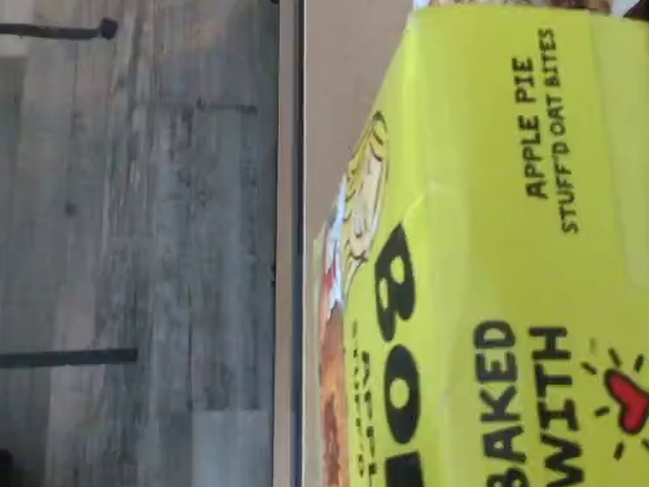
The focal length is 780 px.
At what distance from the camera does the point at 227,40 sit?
3.758ft

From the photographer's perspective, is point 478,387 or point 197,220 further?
point 197,220

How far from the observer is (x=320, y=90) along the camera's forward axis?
12.36 inches

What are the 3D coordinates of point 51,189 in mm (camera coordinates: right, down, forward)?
(-363, -71, 1052)

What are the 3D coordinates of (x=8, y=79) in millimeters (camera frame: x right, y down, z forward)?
(-436, -225, 1099)

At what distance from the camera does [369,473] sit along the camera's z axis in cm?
17.1

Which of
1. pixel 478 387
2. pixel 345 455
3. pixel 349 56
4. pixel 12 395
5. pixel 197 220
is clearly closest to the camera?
pixel 478 387

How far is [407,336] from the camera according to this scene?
144 mm

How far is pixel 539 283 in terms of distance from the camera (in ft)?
0.44

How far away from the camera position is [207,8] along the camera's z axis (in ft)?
3.80

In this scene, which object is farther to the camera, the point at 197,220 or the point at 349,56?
the point at 197,220

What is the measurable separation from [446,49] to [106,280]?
3.041ft

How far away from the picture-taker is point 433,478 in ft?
0.43

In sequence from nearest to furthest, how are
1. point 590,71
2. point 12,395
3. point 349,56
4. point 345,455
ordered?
1. point 590,71
2. point 345,455
3. point 349,56
4. point 12,395

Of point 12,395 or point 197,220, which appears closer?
point 12,395

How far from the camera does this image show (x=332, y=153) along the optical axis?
30.6 centimetres

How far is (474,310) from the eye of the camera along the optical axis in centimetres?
13.2

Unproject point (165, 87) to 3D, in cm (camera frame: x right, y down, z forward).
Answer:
(-22.4, -21.9, 111.3)

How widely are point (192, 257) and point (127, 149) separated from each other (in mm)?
178

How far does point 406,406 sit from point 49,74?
3.522 feet

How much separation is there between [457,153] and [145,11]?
3.591ft

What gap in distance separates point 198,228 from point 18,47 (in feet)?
1.21

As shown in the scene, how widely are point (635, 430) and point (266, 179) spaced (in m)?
0.97
